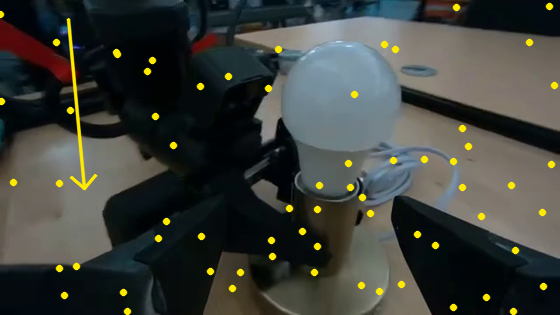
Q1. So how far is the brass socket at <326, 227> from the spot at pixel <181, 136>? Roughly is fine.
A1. 117 mm

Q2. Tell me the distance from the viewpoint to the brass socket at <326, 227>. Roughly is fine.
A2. 171 mm

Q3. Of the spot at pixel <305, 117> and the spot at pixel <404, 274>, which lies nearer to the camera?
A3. the spot at pixel <305, 117>

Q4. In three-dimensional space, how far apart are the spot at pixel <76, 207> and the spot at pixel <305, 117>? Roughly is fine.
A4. 260 mm

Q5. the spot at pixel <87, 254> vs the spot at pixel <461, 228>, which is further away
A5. the spot at pixel <87, 254>

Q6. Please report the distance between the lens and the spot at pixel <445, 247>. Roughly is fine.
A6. 75 mm

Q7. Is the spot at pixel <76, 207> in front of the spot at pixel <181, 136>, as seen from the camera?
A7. no

